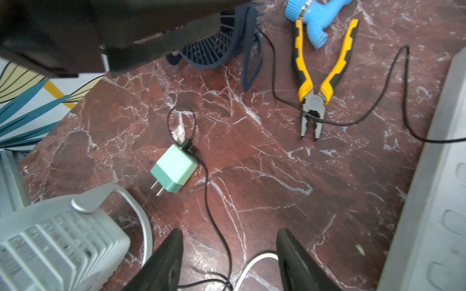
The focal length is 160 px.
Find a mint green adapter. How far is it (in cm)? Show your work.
Pixel: (174, 168)
Endpoints: (156, 162), (184, 183)
Size in pixels = √((184 - 156)² + (183 - 162)²) = 35 px
Physical size ≈ 4.5 cm
Depth = focal length × physical size / size in pixels = 160 × 4.5 / 35 = 20.6 cm
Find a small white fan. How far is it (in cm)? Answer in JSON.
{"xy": [50, 239], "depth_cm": 12.4}
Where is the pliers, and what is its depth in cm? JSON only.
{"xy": [314, 103], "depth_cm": 20.1}
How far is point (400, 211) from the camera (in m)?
0.165
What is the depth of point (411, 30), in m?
0.217
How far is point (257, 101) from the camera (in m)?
0.238
